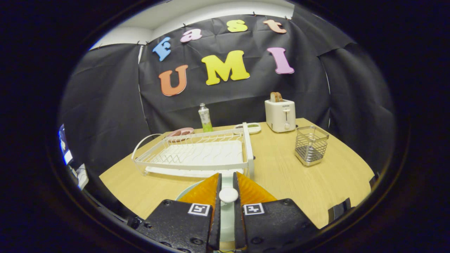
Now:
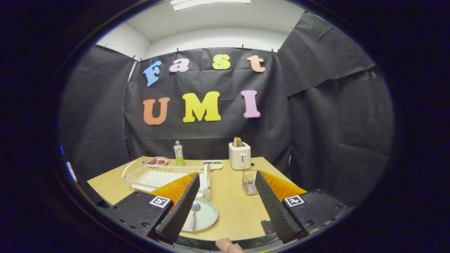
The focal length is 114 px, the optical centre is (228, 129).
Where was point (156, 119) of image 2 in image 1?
[176, 89]
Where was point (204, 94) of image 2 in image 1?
[225, 54]
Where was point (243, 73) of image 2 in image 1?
[264, 33]
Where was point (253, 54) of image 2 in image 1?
[268, 19]
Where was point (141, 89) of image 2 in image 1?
[154, 65]
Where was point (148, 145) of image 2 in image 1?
[171, 118]
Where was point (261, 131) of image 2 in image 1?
[297, 89]
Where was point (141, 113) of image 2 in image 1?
[158, 87]
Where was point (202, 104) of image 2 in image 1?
[226, 64]
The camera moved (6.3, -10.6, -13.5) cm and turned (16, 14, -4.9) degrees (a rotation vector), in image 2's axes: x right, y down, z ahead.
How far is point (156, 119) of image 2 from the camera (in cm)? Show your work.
Same point in image 1: (176, 89)
Lens distortion: too large to triangulate
Depth by eye ≈ 95.1 cm
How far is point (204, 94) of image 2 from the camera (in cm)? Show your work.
Same point in image 1: (225, 54)
Lens distortion: too large to triangulate
Depth by eye ≈ 100.9 cm
